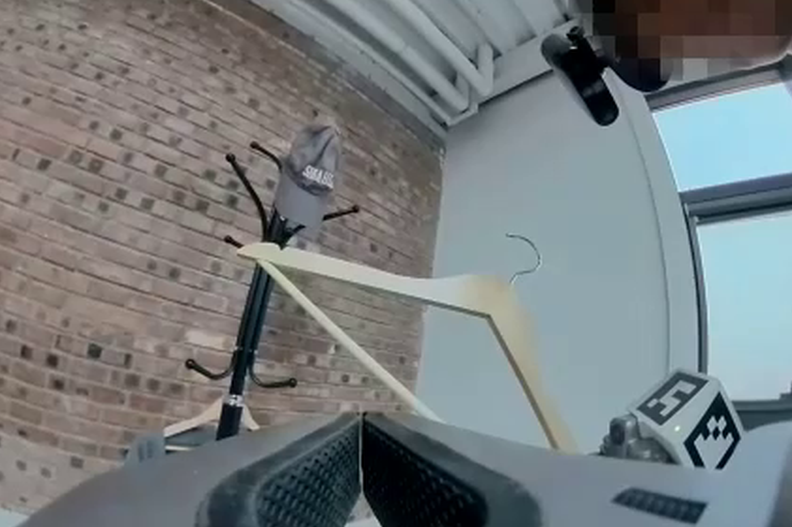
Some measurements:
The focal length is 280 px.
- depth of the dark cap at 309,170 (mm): 606
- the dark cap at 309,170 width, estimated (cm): 12
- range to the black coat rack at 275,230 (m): 0.72
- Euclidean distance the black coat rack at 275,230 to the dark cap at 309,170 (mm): 195
